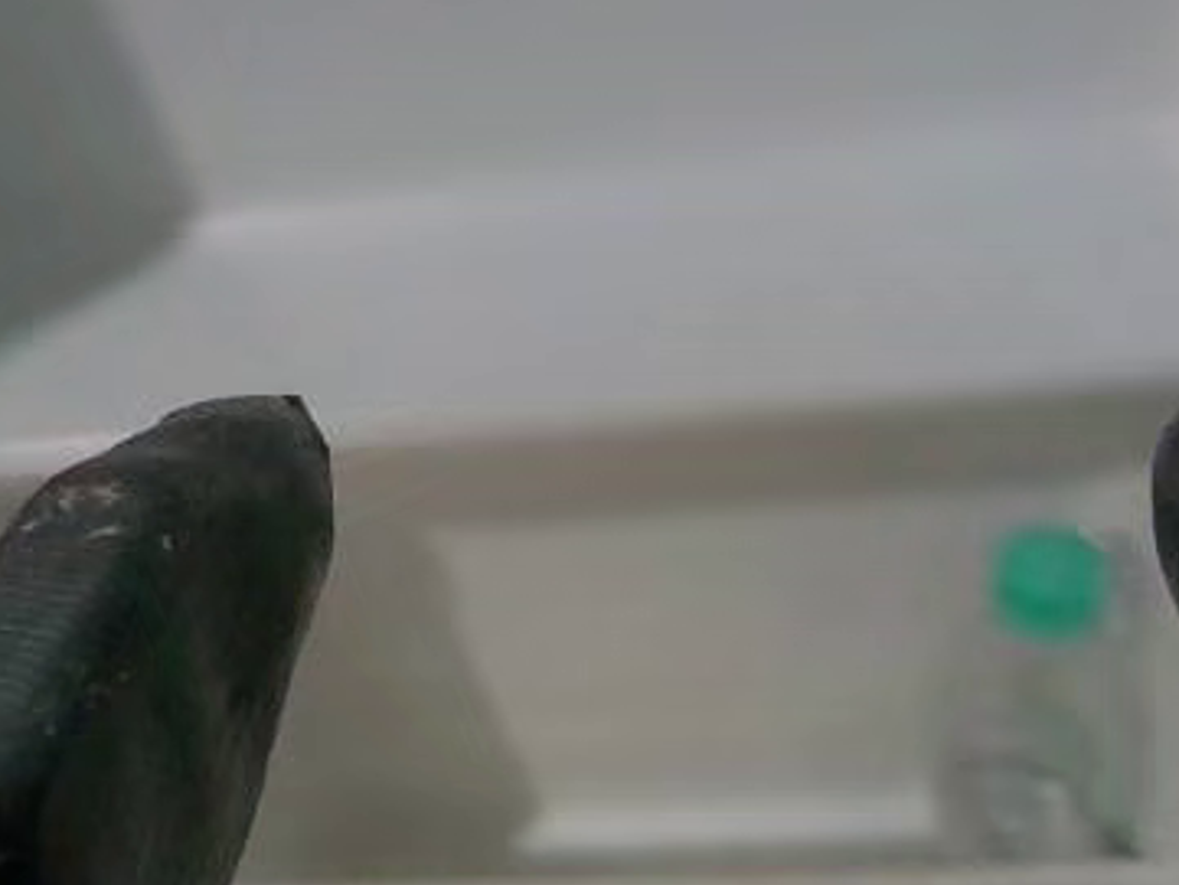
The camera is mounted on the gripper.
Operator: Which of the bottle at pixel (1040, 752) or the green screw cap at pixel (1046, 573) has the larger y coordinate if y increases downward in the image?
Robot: The bottle.
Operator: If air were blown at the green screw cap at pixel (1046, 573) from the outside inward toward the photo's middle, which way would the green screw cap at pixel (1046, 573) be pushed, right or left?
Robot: Left.
